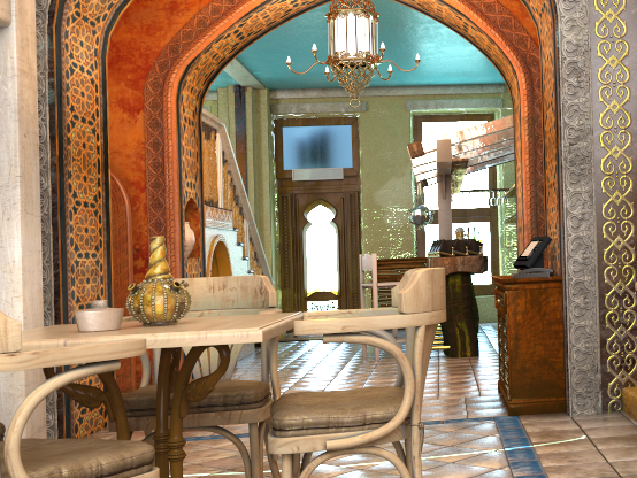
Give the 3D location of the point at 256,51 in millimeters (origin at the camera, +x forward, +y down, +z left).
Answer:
(15261, -2790, 888)

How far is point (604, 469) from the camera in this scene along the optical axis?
5.18 metres

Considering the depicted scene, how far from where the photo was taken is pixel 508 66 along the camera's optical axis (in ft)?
35.1

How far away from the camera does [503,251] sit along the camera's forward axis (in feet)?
59.4

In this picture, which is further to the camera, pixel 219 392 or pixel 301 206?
pixel 301 206

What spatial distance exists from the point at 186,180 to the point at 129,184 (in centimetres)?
61

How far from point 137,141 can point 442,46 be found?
18.8ft

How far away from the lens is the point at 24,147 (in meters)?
5.47

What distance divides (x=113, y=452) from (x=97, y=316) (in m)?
0.71

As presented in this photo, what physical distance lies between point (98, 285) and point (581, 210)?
12.6 feet

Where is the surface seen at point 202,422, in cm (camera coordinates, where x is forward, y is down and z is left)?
(448, 79, 46)

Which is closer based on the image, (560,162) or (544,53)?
(560,162)

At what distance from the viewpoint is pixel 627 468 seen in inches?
203

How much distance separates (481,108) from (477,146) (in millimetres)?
5400

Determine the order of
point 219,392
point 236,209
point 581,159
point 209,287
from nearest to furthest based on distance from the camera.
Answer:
1. point 219,392
2. point 209,287
3. point 581,159
4. point 236,209

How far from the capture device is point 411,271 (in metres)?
4.20

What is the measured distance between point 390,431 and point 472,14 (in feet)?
24.7

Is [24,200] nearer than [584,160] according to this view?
Yes

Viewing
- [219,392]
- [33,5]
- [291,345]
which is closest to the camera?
[219,392]

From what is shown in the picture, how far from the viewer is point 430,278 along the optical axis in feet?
12.3

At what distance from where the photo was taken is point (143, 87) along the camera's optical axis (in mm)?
10830

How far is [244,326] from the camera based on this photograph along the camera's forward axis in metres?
3.52

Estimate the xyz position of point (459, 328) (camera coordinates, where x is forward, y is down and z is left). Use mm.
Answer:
(11936, 1092, -1726)
